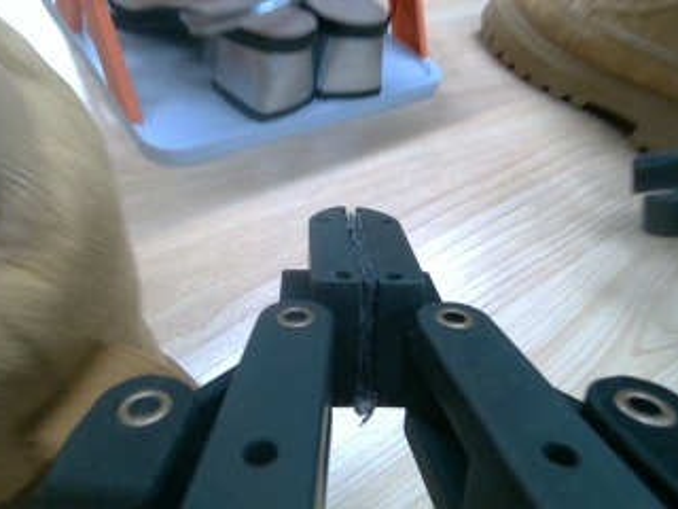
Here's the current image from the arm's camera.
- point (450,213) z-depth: 11.1 in
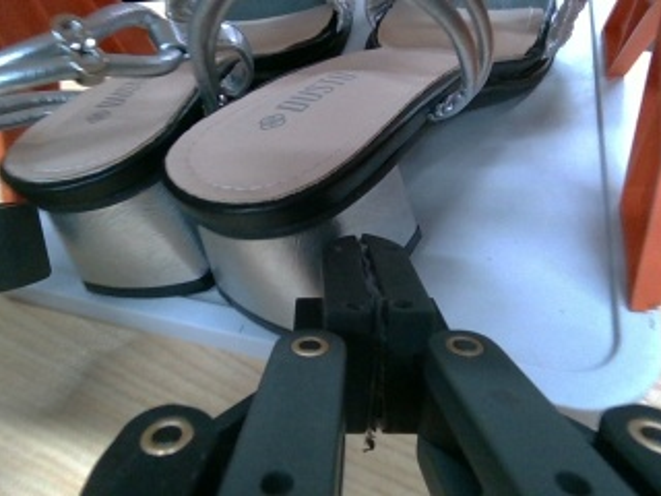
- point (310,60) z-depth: 8.4 in
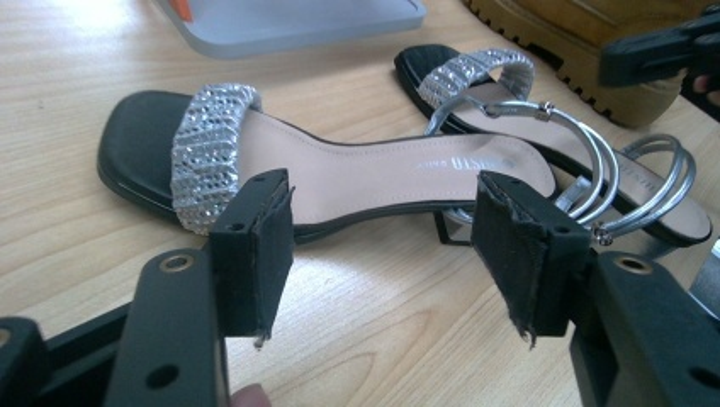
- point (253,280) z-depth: 3.1 in
